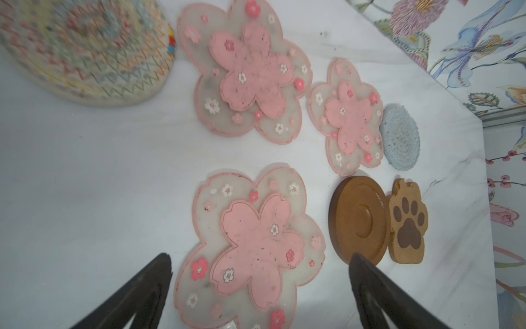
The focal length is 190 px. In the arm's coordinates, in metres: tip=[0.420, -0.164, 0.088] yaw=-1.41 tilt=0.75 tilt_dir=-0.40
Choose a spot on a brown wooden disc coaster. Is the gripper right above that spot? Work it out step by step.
Brown wooden disc coaster: pixel (358, 219)
Going straight down, the gripper lands at: (218, 234)
Error right in the picture ≈ 0.178 m
Error up in the picture ≈ 0.000 m
Picture right, in the arm's axes = (cos(yaw), sin(yaw)) = (cos(-1.41), sin(-1.41)) = (0.160, -0.987)
Picture up, in the arm's axes = (-sin(yaw), cos(yaw)) = (0.987, 0.160)
Move = error right × picture right + error up × picture up = 0.178 × (0.160, -0.987) + 0.000 × (0.987, 0.160) = (0.028, -0.176) m
Goal = tip + move = (0.420, -0.164) + (0.028, -0.176) = (0.448, -0.340) m
Distance to move = √(0.028² + (-0.176)²) = 0.178 m
Lined up (within 0.02 m)? 0.178 ≥ 0.02, so no
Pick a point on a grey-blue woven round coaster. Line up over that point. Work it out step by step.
Grey-blue woven round coaster: pixel (400, 136)
Going straight down, the gripper lands at: (218, 234)
Error right in the picture ≈ 0.300 m
Error up in the picture ≈ 0.117 m
Picture right, in the arm's axes = (cos(yaw), sin(yaw)) = (cos(-1.41), sin(-1.41)) = (0.160, -0.987)
Picture up, in the arm's axes = (-sin(yaw), cos(yaw)) = (0.987, 0.160)
Move = error right × picture right + error up × picture up = 0.300 × (0.160, -0.987) + 0.117 × (0.987, 0.160) = (0.163, -0.277) m
Goal = tip + move = (0.420, -0.164) + (0.163, -0.277) = (0.583, -0.441) m
Distance to move = √(0.163² + (-0.277)²) = 0.321 m
Lined up before moving (within 0.02 m)? 0.321 ≥ 0.02, so no
